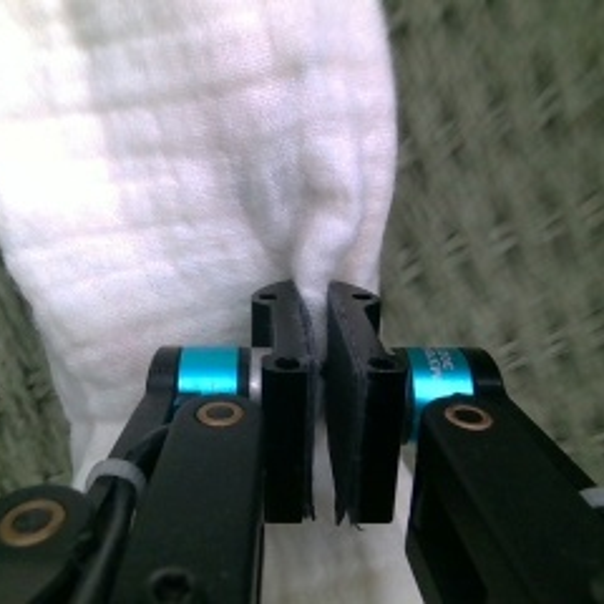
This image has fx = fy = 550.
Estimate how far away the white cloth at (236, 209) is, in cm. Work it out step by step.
True size ~ 6.7 cm
Edges: (0, 243), (391, 187)
Apparent size = sqrt((391 - 0)**2 + (243 - 187)**2) = 395 px
Depth = focal length * true size / apparent size = 550 * 6.7 / 395 = 9.3 cm
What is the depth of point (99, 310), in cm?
9.3
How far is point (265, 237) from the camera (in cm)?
9.5
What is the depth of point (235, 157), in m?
0.091
